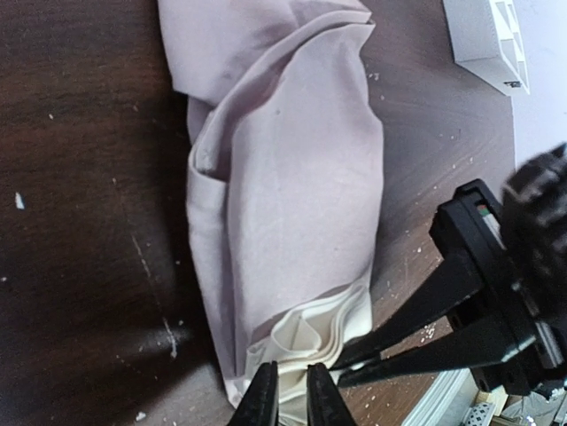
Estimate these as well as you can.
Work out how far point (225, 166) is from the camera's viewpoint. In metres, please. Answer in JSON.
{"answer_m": 0.085}
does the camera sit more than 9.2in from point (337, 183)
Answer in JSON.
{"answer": false}
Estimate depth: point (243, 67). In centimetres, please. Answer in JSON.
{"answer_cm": 8.4}
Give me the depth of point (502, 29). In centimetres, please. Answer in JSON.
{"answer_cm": 27.6}
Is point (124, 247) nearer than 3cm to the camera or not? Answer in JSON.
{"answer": false}
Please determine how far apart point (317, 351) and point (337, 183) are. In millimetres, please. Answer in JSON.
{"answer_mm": 63}
